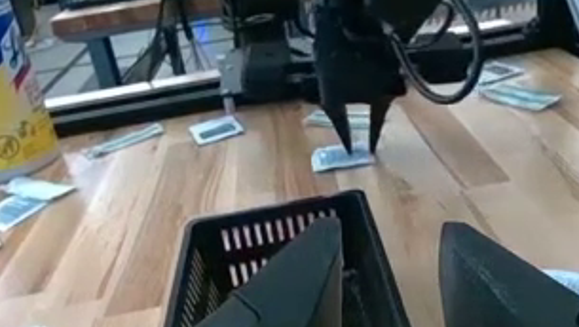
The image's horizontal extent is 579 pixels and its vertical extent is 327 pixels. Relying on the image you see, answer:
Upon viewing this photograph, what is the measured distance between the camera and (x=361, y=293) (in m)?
0.365

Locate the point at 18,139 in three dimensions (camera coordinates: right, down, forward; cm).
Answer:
(-27.4, -2.5, 65.1)

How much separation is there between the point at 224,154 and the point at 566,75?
1.249 ft

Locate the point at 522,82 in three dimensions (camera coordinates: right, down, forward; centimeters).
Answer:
(25.6, -8.8, 65.1)

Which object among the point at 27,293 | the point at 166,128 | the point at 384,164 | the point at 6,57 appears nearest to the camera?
the point at 27,293

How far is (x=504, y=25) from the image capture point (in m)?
0.768

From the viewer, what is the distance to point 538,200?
0.437 m

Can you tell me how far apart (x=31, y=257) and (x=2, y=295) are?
0.166 ft

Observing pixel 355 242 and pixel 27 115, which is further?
pixel 27 115

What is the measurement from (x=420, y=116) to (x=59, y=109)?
46.0 cm

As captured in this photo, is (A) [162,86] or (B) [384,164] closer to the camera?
(B) [384,164]

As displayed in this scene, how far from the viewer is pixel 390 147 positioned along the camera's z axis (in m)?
0.569

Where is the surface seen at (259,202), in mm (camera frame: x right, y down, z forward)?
(-24, 32, 521)

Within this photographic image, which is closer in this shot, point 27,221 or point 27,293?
point 27,293

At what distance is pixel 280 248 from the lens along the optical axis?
0.392 meters

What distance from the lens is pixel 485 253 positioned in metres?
0.088

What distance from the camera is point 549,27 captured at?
729mm

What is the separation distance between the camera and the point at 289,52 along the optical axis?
742 mm

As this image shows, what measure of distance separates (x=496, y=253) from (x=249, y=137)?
22.42 inches

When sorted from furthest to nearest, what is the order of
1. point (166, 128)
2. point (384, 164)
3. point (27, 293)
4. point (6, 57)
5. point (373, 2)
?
point (166, 128) > point (6, 57) > point (384, 164) > point (27, 293) > point (373, 2)

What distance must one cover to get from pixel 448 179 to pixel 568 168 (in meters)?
0.094

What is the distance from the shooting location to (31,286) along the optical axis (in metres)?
0.469

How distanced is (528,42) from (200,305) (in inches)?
22.38
